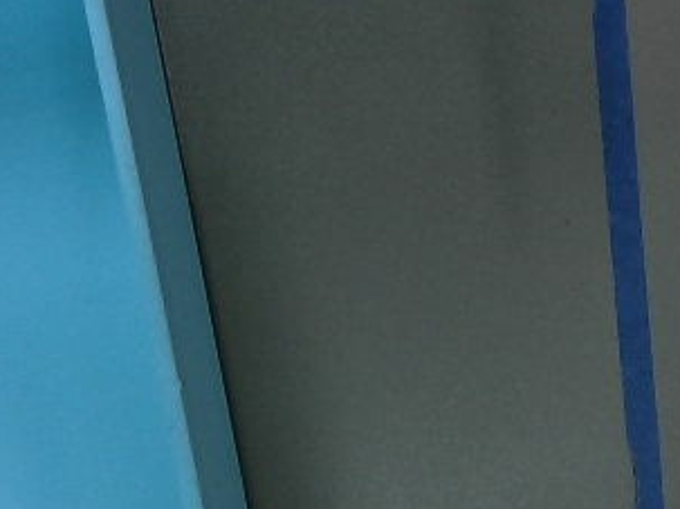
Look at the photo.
Query: How far from the camera would you say point <598, 442> is? (Unit: millimeters) Format: JSON
Result: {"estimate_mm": 326}
Query: Could you estimate how far point <625, 93> is from the camera? (Unit: millimeters) Format: JSON
Result: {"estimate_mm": 320}
Query: Camera distance of point <340, 247>? (Unit: millimeters) Format: JSON
Result: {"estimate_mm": 325}
Query: Can you tell how far point <645, 274> is from the camera? (Unit: millimeters) Format: JSON
Result: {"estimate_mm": 323}
Query: How far is point <10, 467> from me, looking through this camera? (Unit: millimeters) Format: JSON
Result: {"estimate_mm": 330}
Query: What distance is point <227, 306> from the camera at? (Unit: millimeters) Format: JSON
Result: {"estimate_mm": 327}
Query: Could you work out the distance between point <625, 93> and point <227, 306>? (Unit: millimeters) Format: JSON
Result: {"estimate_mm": 140}
